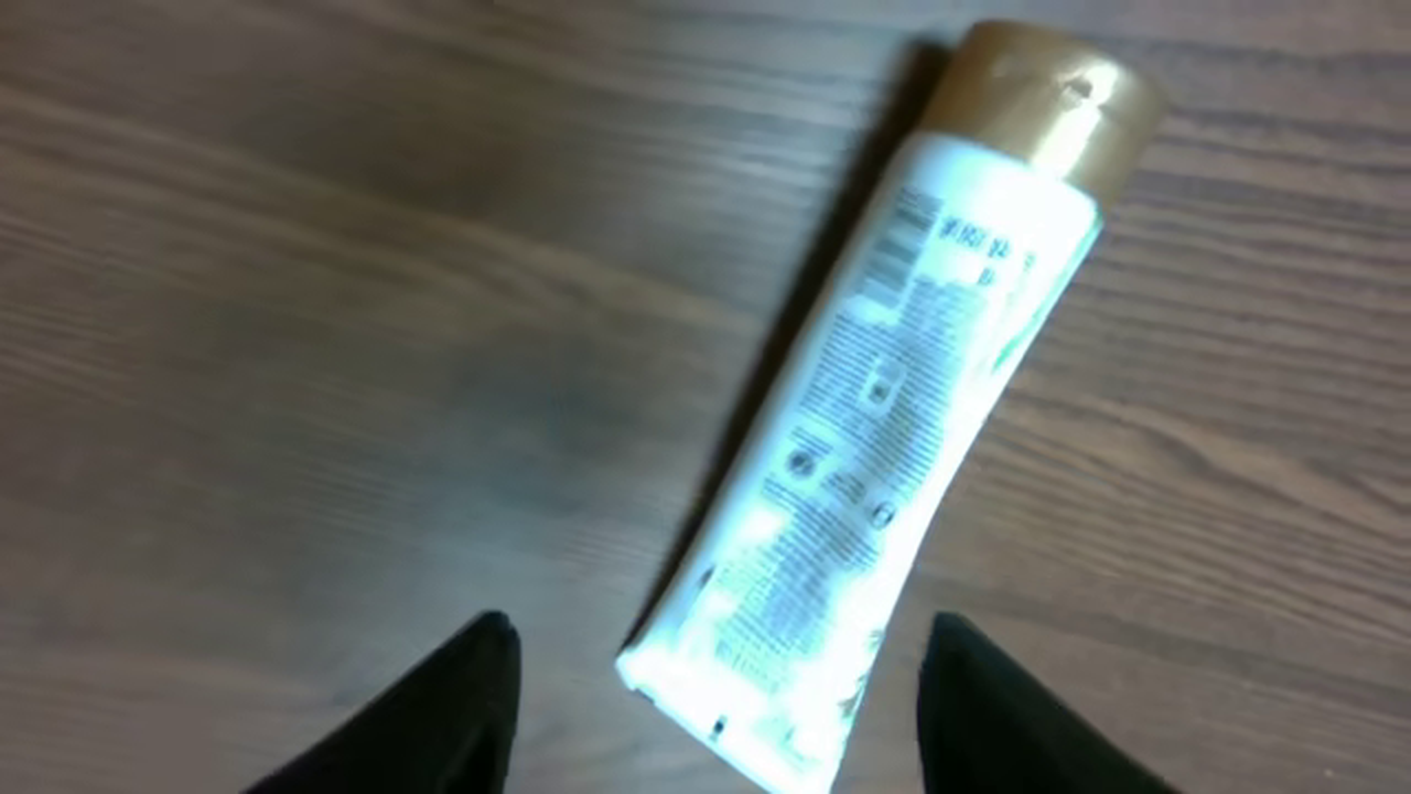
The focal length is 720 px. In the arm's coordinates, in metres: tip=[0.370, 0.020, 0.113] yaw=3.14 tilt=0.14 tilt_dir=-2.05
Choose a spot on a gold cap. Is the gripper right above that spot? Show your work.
Gold cap: pixel (1037, 98)
Where the gripper would land: (679, 379)
Error right in the picture ≈ 0.072 m
Error up in the picture ≈ 0.074 m
Picture right, in the arm's axes = (cos(yaw), sin(yaw)) = (cos(3.14), sin(3.14)) = (-1.000, 0.002)
Picture up, in the arm's axes = (-sin(yaw), cos(yaw)) = (-0.002, -1.000)
Move = error right × picture right + error up × picture up = 0.072 × (-1.000, 0.002) + 0.074 × (-0.002, -1.000) = (-0.072, -0.074) m
New position = tip + move = (0.370, 0.020) + (-0.072, -0.074) = (0.298, -0.054) m
Length of the move = √((-0.072)² + (-0.074)²) = 0.103 m
Lined up (within 0.02 m)? 0.103 ≥ 0.02, so no
